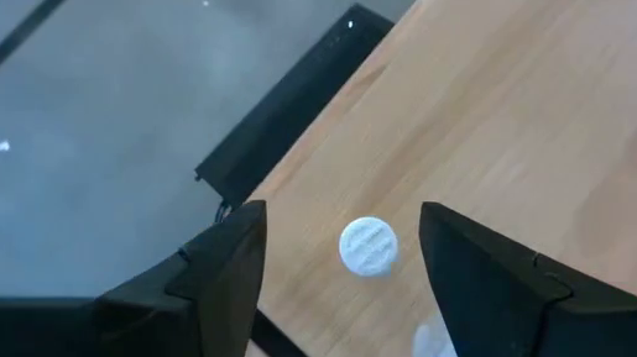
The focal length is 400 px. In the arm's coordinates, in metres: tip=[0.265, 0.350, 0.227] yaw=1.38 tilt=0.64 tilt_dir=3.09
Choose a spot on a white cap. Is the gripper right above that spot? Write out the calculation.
White cap: at (367, 240)
Where the gripper would land: (352, 227)
Offset right in the image ~ 0.005 m
Offset up in the image ~ -0.003 m
Image right, in the arm's axes = (cos(yaw), sin(yaw)) = (cos(1.38), sin(1.38)) = (0.190, 0.982)
Image up, in the arm's axes = (-sin(yaw), cos(yaw)) = (-0.982, 0.190)
Move = offset right * image right + offset up * image up = 0.005 * (0.190, 0.982) + (-0.003) * (-0.982, 0.190) = (0.004, 0.004) m
Goal = tip + move = (0.265, 0.350) + (0.004, 0.004) = (0.269, 0.354) m
Length of the move = sqrt(0.004**2 + 0.004**2) = 0.006 m
Lined up (within 0.02 m)? 0.006 < 0.02, so yes
